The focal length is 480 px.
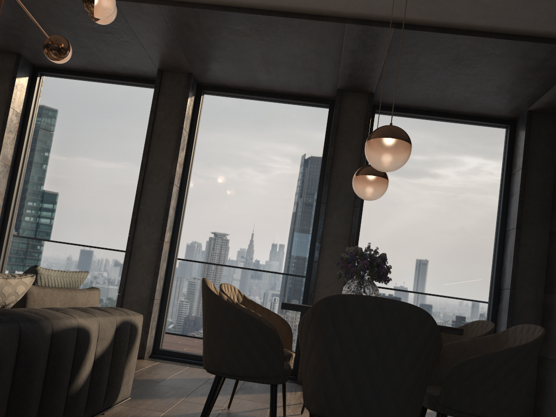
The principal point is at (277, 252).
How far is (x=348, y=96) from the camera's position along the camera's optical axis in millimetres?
4963

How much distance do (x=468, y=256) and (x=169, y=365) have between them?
3.22m

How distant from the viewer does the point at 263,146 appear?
5239 millimetres

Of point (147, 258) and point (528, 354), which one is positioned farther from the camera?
point (147, 258)

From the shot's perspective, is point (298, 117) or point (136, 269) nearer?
point (136, 269)

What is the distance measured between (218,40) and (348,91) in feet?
4.72

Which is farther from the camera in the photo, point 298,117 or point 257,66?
point 298,117

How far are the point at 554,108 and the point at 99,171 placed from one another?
476 centimetres

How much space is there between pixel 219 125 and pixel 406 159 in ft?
10.7

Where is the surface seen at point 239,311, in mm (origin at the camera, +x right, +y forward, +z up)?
(-178, 2199, -273)

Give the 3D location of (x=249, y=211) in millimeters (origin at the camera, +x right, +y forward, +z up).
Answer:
(-307, 5171, 442)

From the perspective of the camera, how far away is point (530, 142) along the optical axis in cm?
480

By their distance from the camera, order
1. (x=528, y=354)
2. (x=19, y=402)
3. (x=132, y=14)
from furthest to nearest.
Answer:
1. (x=132, y=14)
2. (x=528, y=354)
3. (x=19, y=402)

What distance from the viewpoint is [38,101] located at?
5457 millimetres

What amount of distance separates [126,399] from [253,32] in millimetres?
3122

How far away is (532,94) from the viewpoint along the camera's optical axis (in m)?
4.48

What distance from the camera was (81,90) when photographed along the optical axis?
5437 mm

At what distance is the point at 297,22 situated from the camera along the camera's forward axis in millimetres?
3875

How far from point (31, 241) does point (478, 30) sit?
15.8 feet

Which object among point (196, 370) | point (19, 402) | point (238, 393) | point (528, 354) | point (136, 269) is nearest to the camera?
point (19, 402)

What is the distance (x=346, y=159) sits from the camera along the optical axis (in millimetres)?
4891

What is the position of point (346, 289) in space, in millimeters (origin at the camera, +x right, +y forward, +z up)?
(386, 2719, -211)

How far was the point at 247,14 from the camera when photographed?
12.7 ft
